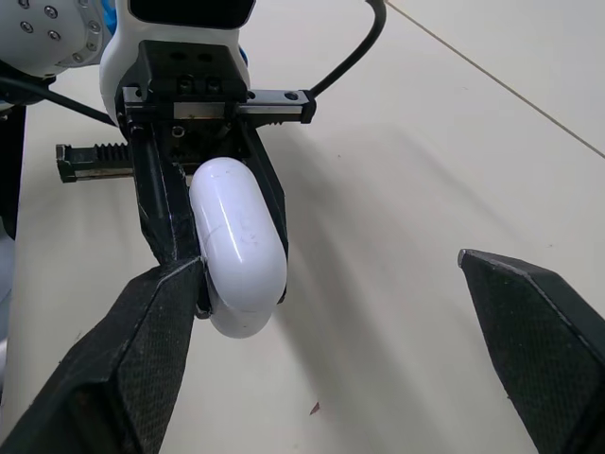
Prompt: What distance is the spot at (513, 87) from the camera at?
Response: 282 mm

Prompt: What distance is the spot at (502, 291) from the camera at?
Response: 83 mm

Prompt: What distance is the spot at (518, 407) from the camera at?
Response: 77 mm

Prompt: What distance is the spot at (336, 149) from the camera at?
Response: 274 mm

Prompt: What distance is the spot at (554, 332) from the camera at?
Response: 66 mm

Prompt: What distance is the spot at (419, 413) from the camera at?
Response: 168 mm

